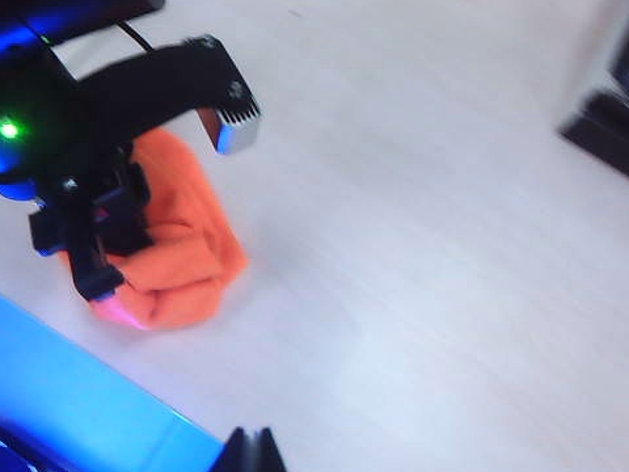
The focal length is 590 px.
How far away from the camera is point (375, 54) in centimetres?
46.4

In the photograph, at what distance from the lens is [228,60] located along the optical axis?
0.963ft

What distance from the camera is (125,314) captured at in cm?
33.8

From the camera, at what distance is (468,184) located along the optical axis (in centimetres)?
43.8

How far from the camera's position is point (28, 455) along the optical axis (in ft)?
3.310

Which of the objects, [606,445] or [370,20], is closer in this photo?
[606,445]

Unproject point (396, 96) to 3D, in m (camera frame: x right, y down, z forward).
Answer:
(0.063, -0.107, 0.453)

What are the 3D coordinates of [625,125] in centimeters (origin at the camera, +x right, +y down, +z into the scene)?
(22.8, -8.1, 43.9)

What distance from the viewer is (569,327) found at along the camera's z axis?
0.414 meters

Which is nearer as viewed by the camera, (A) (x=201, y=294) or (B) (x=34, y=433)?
(A) (x=201, y=294)

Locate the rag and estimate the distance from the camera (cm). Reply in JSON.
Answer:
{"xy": [181, 244], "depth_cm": 33.0}

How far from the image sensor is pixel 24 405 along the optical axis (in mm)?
1043

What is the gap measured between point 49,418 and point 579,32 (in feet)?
3.270

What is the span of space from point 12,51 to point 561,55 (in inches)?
17.07

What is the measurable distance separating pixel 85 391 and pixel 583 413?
0.898 m

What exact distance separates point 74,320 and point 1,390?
2.694 ft

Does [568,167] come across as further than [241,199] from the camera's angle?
Yes

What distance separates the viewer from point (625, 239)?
44.5cm
